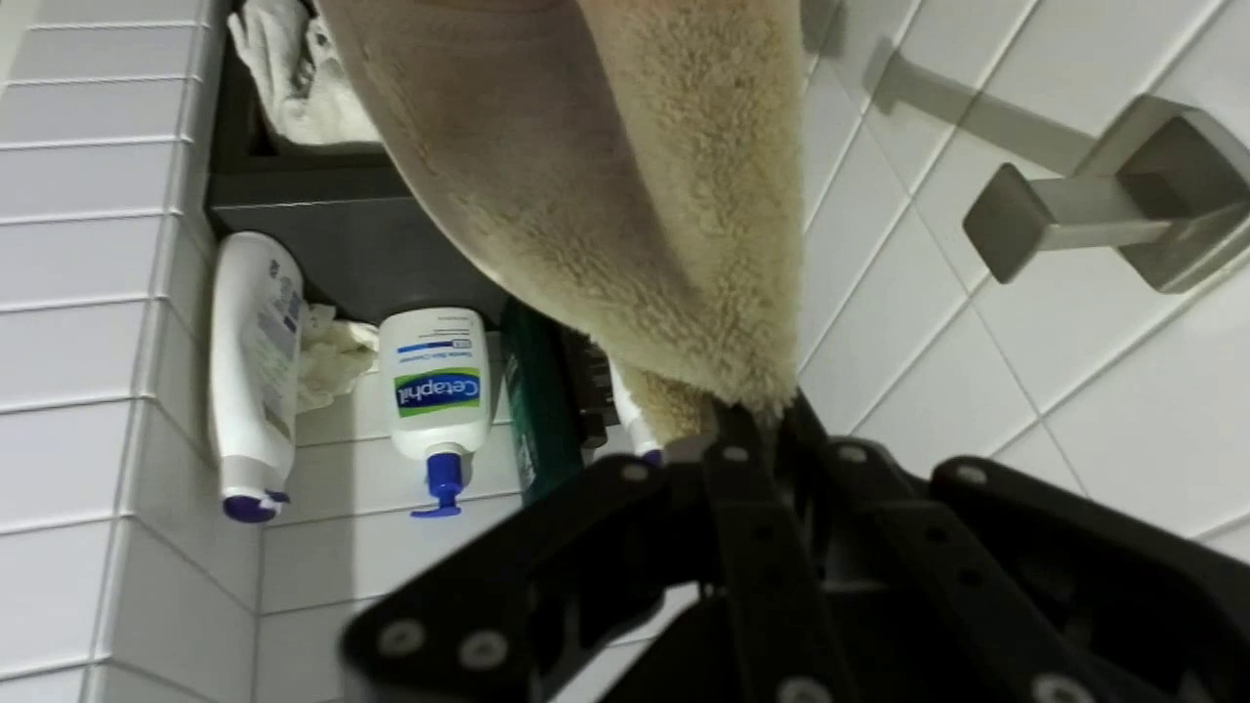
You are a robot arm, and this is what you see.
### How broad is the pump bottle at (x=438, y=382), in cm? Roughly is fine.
9cm

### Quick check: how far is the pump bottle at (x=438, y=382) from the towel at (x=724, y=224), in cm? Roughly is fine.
57cm

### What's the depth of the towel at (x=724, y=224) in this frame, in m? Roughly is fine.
0.13m

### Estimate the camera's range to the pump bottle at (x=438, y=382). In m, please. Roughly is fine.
0.67m

